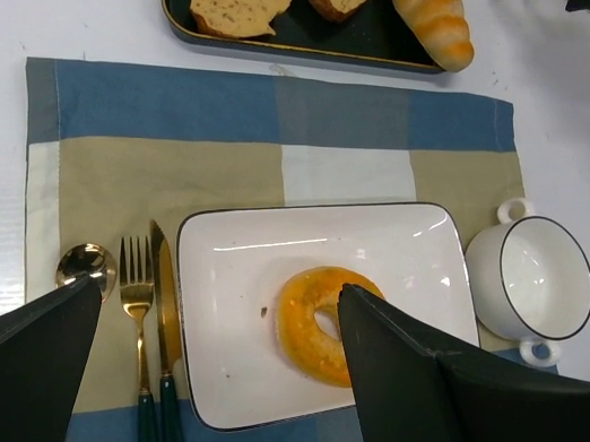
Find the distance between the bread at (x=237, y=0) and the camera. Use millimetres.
Approx. 374 millimetres
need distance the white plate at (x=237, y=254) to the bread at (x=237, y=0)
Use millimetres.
Approx. 217 millimetres
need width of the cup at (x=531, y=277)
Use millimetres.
Approx. 114 millimetres
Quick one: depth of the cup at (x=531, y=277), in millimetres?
Approx. 421 millimetres
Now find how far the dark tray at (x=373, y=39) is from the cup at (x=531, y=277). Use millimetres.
Approx. 277 millimetres
